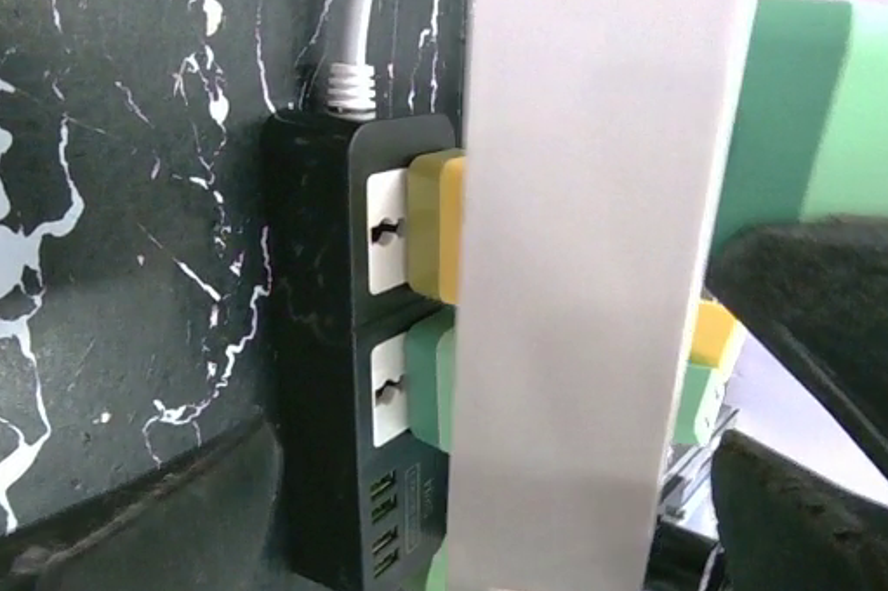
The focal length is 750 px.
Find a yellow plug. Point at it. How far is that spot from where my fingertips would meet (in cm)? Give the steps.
Where the fingertips would meet: pixel (485, 429), depth ≈ 14.9 cm
Yellow plug: pixel (437, 171), depth ≈ 20.4 cm
Forward = object depth - fingertip depth = 20.4 - 14.9 = 5.5 cm
Right of the fingertips ≈ -1.4 cm
Down from the fingertips ≈ -6.3 cm
Total distance = √(forward² + right² + down²) = √(5.5² + (-1.4)² + (-6.3)²) = 8.5 cm
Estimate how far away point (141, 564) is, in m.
0.090
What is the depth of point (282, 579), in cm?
25.5
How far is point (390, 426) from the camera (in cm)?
23.3
